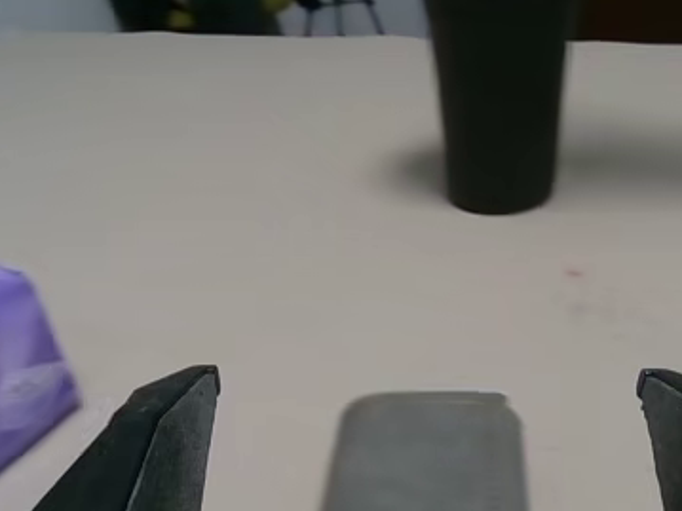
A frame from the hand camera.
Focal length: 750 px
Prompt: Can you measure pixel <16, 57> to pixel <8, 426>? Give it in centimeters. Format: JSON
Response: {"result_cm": 80.5}

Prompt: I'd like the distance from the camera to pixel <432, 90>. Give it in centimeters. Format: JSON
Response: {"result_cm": 61.0}

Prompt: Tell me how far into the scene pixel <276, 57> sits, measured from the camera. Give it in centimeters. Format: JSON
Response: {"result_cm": 77.5}

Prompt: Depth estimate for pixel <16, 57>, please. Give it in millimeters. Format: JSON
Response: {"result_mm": 947}

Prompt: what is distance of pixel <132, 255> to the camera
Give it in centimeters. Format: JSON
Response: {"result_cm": 40.7}

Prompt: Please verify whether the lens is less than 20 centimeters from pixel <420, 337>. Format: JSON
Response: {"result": false}

